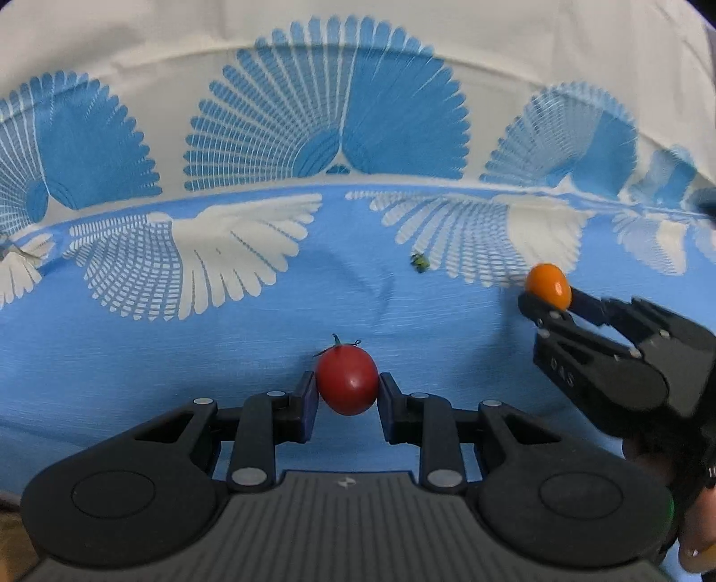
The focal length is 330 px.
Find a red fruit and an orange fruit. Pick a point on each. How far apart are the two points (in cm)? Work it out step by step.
Red fruit: pixel (347, 374), depth ≈ 13.7 cm
Orange fruit: pixel (545, 280), depth ≈ 21.4 cm
Gap across the image ≈ 15.3 cm
Depth gap = 21.4 − 13.7 = 7.7 cm
Total distance = √(gap across the image² + depth gap²) = √(15.3² + 7.7²) = 17.1 cm
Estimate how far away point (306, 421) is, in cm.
10.1
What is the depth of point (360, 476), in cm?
6.1
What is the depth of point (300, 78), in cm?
22.4
